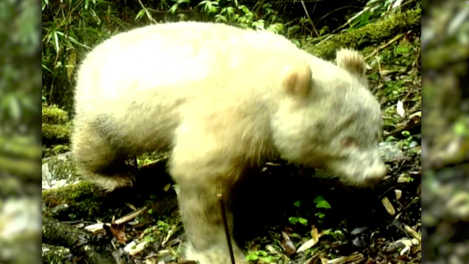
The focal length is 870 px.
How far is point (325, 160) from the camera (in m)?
3.295
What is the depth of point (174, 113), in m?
3.322
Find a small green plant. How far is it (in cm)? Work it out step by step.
Location: (259, 256)
Edge pixels: (246, 255), (273, 257)
Size in pixels = sqrt((273 - 246)^2 + (257 - 255)^2) = 27 px
Physical size ≈ 10.1 cm
Depth = focal length * physical size / size in pixels = 870 * 10.1 / 27 = 325.4 cm
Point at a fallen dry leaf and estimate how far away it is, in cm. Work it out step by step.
Location: (346, 259)
Edge pixels: (327, 262), (364, 256)
Size in pixels = sqrt((364 - 327)^2 + (262 - 256)^2) = 37 px
Physical size ≈ 13.6 cm
Depth = focal length * physical size / size in pixels = 870 * 13.6 / 37 = 319.8 cm
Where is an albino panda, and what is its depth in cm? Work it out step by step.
Location: (220, 116)
Edge pixels: (77, 109), (379, 121)
Size in pixels = sqrt((379 - 77)^2 + (121 - 109)^2) = 302 px
Physical size ≈ 114.8 cm
Depth = focal length * physical size / size in pixels = 870 * 114.8 / 302 = 330.7 cm
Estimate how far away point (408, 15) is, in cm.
332.9
